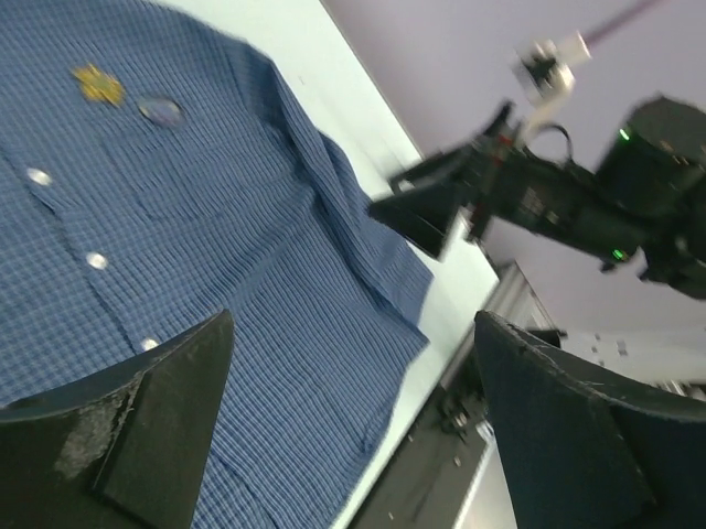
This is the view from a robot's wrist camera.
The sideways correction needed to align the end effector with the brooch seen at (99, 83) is 25.1 cm left.
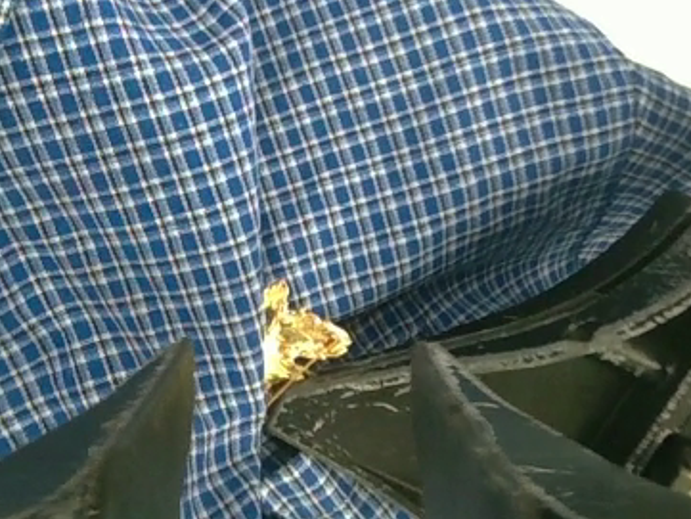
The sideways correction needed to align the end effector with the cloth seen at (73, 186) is 5.0 cm left.
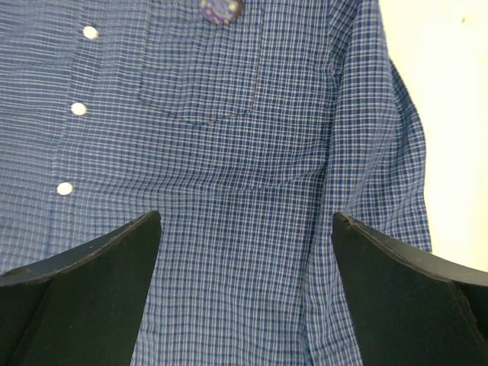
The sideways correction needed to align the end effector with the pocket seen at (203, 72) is 4.3 cm left.
